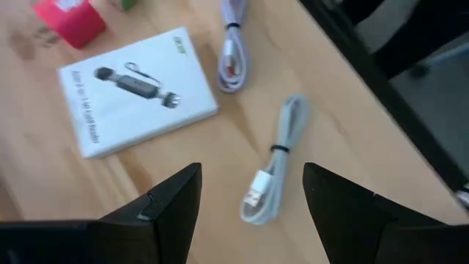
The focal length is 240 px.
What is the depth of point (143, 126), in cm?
20.0
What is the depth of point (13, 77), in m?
0.222
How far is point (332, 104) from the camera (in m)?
0.224
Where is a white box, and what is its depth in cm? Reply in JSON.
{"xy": [116, 95], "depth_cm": 20.3}
